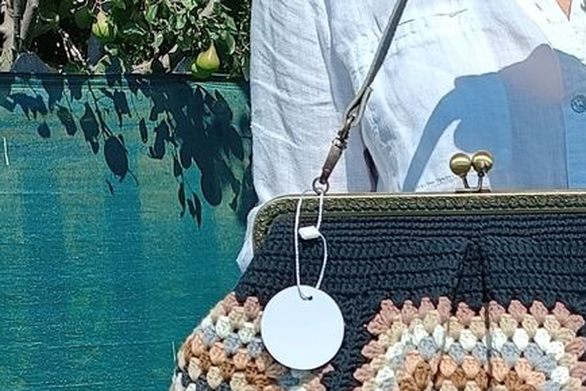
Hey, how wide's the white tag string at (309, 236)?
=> about 0.02 metres
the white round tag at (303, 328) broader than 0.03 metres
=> yes
